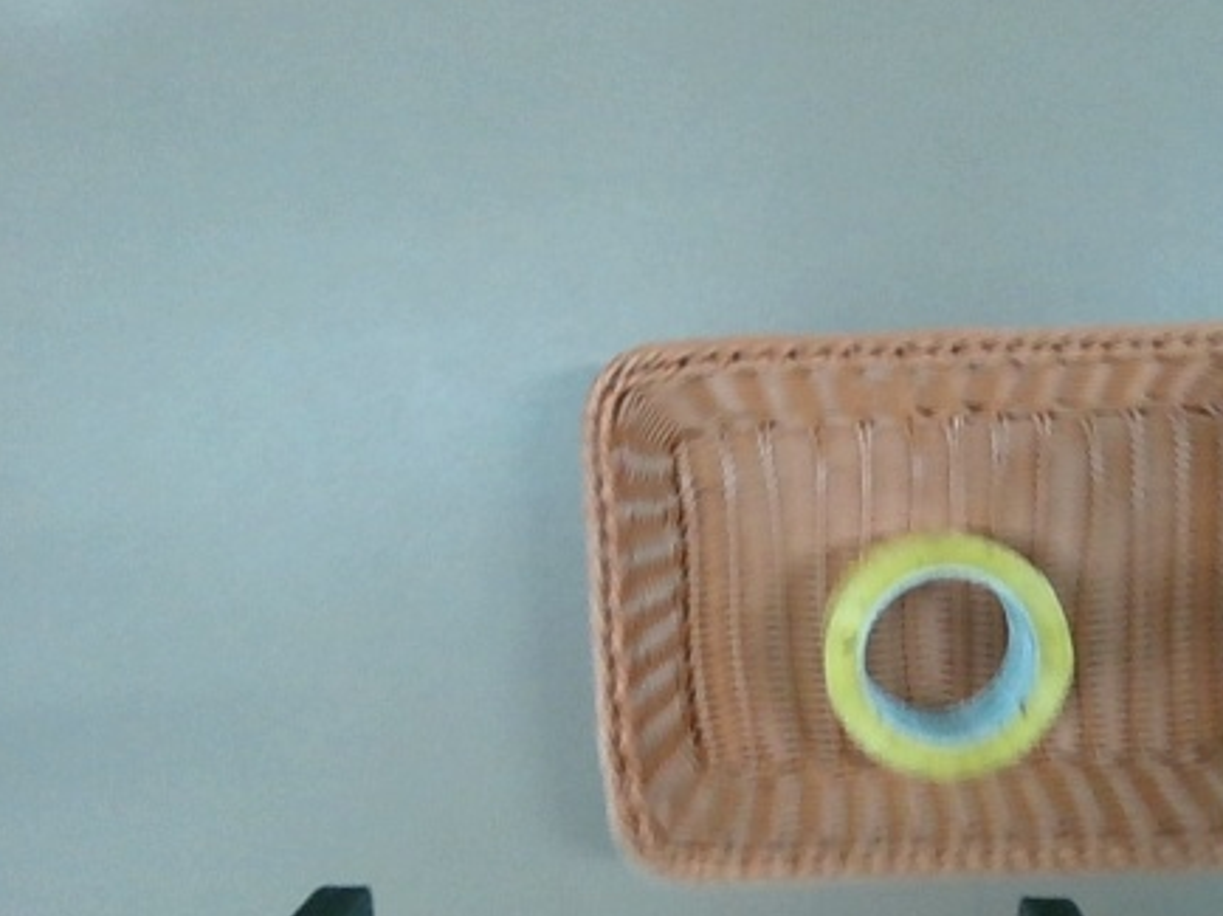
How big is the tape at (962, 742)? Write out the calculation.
Actual span ≈ 12.4 cm
Edges: (824, 656), (1072, 656)
Apparent span = 1072 - 824 = 248 px
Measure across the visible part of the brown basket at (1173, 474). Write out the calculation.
Actual span ≈ 24.5 cm
Edges: (973, 332), (989, 870)
Apparent span = √((989 - 973)² + (870 - 332)²) = 538 px
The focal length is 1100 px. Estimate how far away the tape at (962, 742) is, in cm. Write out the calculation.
Distance = focal length × actual span / apparent span = 1100 × 12.4 / 248 = 55.0 cm
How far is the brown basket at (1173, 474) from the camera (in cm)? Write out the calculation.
Distance = focal length × actual span / apparent span = 1100 × 24.5 / 538 = 50.1 cm
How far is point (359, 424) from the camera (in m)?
0.55
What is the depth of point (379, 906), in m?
0.57
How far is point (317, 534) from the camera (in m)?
0.55
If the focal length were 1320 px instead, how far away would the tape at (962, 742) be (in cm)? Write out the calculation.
Distance = focal length × actual span / apparent span = 1320 × 12.4 / 248 = 66.0 cm
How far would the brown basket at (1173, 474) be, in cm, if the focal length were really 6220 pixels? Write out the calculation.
Distance = focal length × actual span / apparent span = 6220 × 24.5 / 538 = 283.3 cm
